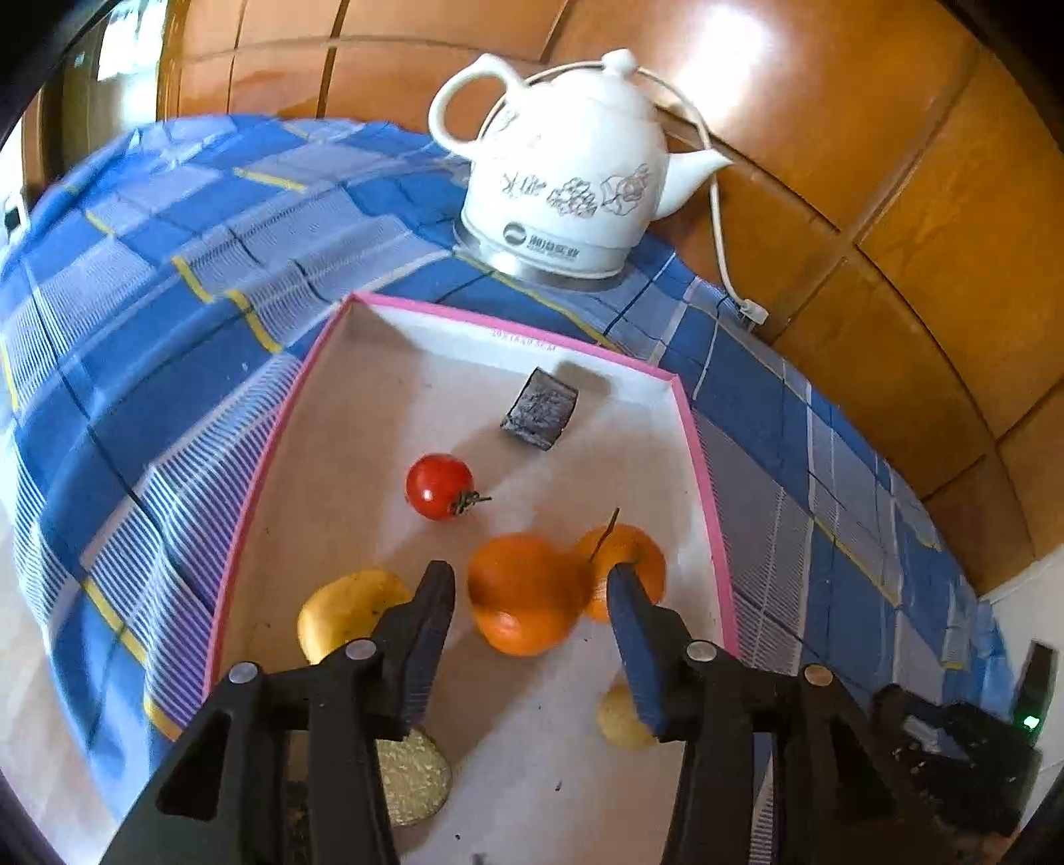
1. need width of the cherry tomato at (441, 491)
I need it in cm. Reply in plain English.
The span of the cherry tomato at (441, 491) from edge to edge is 2.7 cm.
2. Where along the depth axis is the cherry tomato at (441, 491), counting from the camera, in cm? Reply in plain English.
From the viewpoint of this photo, the cherry tomato at (441, 491) is 14.9 cm away.
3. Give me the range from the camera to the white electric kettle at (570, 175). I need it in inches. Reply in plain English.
The z-distance from the camera to the white electric kettle at (570, 175) is 8.7 in.
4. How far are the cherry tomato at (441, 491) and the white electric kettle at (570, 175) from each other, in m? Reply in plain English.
In the real scene, the cherry tomato at (441, 491) and the white electric kettle at (570, 175) are separated by 0.221 m, point to point.
